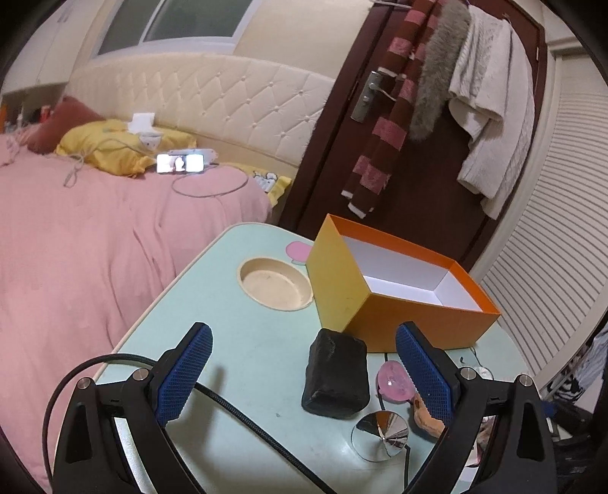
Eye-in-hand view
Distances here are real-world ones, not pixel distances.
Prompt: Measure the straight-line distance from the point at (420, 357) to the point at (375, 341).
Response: Roughly 11 centimetres in a straight line.

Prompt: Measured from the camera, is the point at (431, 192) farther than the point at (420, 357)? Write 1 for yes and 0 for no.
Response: 1

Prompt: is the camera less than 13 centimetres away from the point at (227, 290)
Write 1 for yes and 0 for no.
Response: 0

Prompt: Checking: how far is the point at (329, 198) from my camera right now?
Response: Looks like 80 centimetres.

